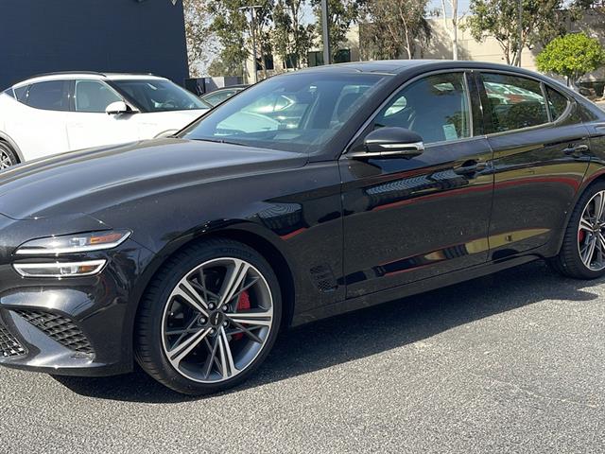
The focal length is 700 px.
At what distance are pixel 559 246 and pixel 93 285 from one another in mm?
3328

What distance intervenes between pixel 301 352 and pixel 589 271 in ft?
8.06

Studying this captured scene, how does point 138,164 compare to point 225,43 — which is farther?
point 225,43

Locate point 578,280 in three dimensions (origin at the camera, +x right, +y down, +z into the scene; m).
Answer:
(2.05, 0.40, 5.23)

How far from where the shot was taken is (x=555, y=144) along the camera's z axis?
4.79m

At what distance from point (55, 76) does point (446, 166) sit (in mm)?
7778

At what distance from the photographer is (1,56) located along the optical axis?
838 inches

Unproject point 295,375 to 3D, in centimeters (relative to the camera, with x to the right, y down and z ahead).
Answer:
(-4, 77, 362)

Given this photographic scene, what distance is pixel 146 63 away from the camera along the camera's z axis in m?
26.8

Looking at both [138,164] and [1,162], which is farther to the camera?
[1,162]

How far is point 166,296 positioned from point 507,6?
46.7m

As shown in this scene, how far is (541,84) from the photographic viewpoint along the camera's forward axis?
16.4ft

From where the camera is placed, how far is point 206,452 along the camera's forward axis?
2.87 meters

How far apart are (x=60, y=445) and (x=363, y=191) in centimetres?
193

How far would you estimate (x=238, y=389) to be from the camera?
11.4 feet

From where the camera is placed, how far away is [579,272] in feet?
16.8

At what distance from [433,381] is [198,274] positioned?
4.25 feet

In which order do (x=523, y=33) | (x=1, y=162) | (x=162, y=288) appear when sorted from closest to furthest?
(x=162, y=288)
(x=1, y=162)
(x=523, y=33)

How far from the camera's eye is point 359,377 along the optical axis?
359 centimetres

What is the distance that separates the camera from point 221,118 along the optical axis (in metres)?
4.65

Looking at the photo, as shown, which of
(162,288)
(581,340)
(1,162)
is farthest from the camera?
(1,162)

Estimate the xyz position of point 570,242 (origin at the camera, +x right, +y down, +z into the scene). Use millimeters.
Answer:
(1895, 110, 4969)
